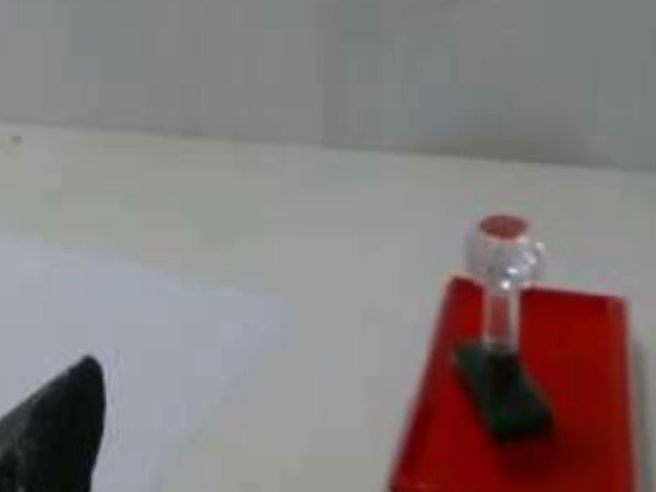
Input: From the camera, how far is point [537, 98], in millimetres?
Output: 551
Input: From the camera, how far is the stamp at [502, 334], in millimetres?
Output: 315
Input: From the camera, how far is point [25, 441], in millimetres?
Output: 97
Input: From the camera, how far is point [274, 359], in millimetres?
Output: 388
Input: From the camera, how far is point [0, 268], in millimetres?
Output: 465
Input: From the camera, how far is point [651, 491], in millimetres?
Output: 312
